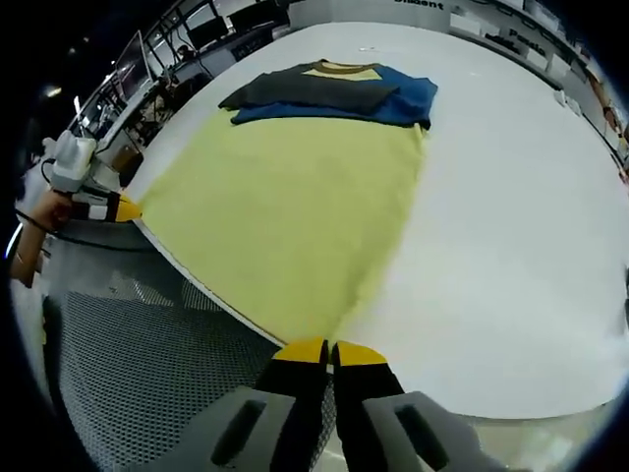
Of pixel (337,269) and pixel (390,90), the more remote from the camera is pixel (390,90).
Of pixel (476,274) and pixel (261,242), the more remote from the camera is pixel (261,242).
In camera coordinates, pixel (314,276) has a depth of 15.9 cm.
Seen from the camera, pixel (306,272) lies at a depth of 16.1 cm.
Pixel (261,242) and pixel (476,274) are 18.6 cm apart.
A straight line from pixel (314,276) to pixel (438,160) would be 16.7 cm long.
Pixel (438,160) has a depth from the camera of 17.6 cm.
